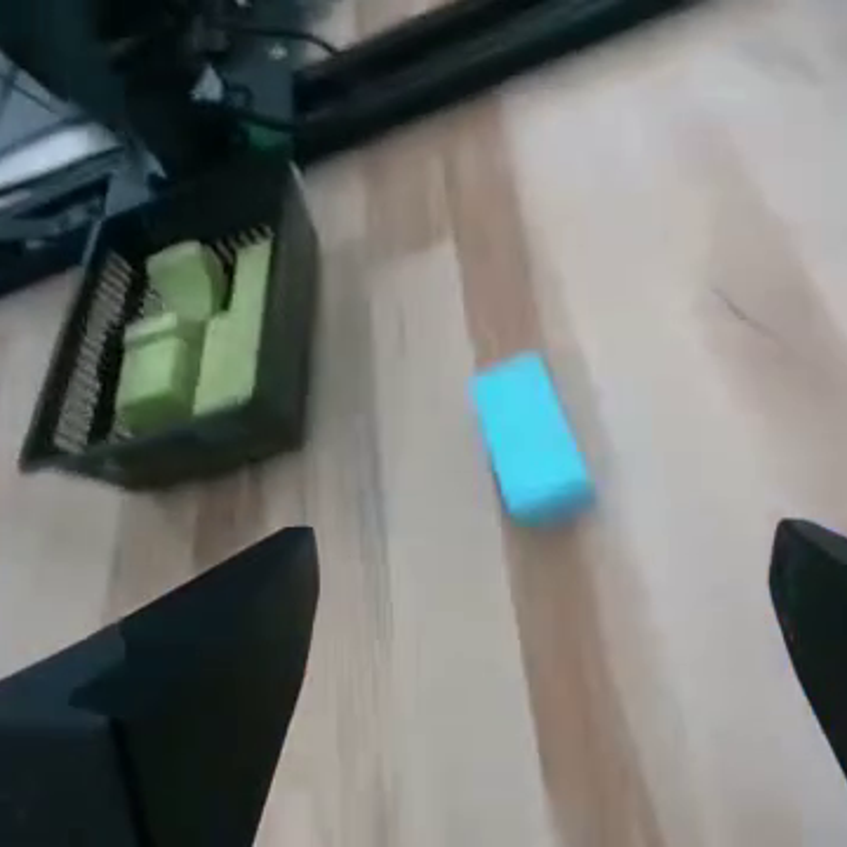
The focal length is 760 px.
The green block at (184, 269) has a depth from the camera of 37.9 centimeters.
A grasp on the light blue bar block at (544, 481) requires a jaw opening of about 2.9 centimeters.
The black bin is approximately 11.8 centimeters in width.
